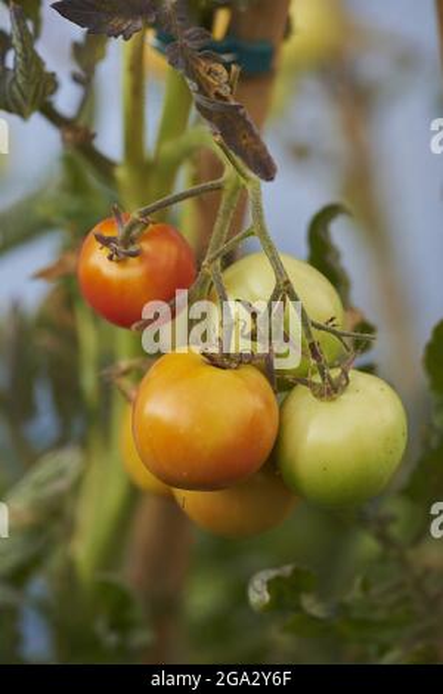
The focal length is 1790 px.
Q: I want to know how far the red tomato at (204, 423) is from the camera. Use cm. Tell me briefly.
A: From the lens, the red tomato at (204, 423) is about 72.8 centimeters away.
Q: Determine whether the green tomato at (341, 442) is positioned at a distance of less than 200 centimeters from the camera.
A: Yes.
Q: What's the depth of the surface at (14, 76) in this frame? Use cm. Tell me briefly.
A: The surface at (14, 76) is at a depth of 82.9 centimeters.
